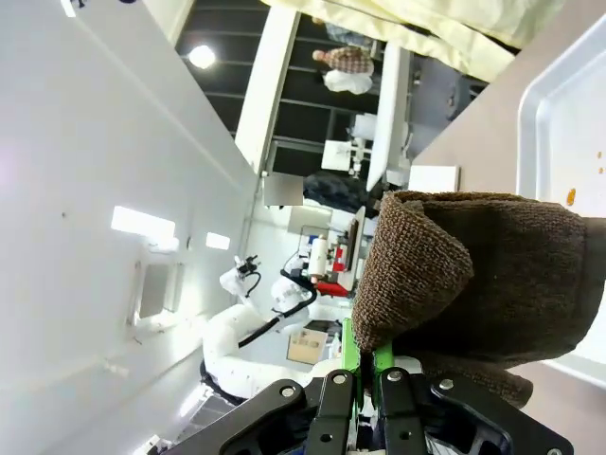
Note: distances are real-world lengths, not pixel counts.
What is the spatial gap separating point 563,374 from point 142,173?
288.8 centimetres

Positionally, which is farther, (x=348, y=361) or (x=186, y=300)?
(x=186, y=300)

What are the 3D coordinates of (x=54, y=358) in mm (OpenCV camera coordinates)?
(-1533, 759, 1699)

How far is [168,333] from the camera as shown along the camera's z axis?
11.545 ft

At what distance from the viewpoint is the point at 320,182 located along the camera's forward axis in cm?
282.8

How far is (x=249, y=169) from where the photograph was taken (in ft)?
19.732

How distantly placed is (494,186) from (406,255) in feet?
1.685

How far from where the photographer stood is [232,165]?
198.69 inches

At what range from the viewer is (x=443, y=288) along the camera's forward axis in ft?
0.351

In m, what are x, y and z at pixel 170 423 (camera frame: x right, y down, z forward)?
(-1.602, 2.332, 3.727)

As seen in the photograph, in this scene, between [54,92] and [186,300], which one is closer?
[54,92]

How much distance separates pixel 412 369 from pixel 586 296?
0.285 ft

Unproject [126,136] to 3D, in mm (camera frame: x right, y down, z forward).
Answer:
(-1259, -749, 2250)

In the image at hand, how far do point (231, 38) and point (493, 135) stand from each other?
20.947 ft

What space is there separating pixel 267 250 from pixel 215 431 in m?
6.471

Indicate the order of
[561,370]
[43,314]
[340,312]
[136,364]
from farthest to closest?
[136,364] → [340,312] → [43,314] → [561,370]

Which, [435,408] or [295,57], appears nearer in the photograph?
[435,408]

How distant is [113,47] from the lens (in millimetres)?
1777

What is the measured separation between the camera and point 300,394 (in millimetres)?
95

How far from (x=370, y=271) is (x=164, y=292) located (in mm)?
3561

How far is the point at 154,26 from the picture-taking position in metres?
2.143

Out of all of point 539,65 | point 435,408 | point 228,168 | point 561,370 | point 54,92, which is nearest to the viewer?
point 435,408

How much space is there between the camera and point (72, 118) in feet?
5.340
